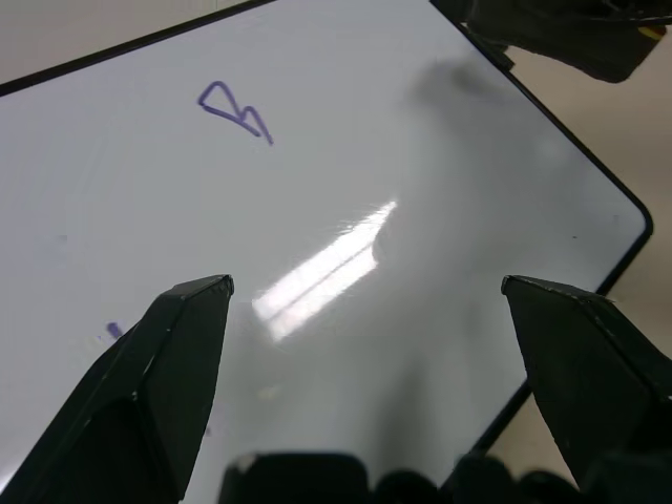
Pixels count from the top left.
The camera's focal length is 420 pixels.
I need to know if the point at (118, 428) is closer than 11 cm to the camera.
yes

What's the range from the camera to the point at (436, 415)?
roughly 13 cm

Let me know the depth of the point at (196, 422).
roughly 8 cm

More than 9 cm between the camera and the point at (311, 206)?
yes

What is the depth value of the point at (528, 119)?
roughly 20 cm

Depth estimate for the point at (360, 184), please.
roughly 17 cm

